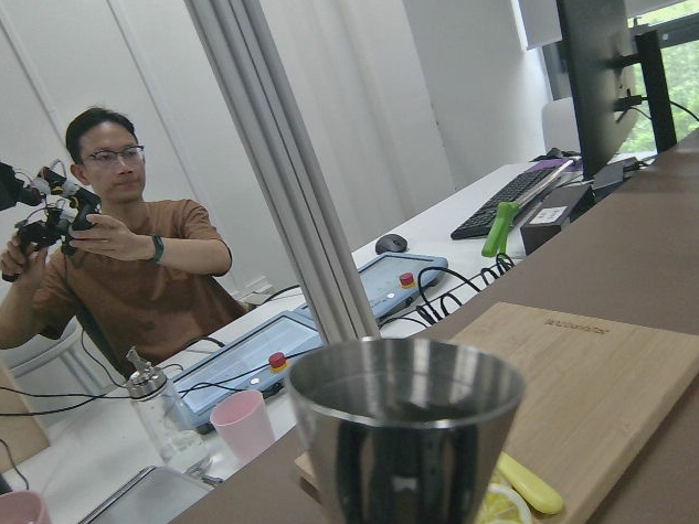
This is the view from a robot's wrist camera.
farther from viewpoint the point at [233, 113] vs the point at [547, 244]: The point at [547, 244]
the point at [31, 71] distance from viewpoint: 204.9 centimetres
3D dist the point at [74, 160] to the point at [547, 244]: 118.9 centimetres
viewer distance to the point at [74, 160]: 134.8 centimetres
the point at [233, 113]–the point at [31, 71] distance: 204.2 centimetres
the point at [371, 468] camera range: 20.5 centimetres
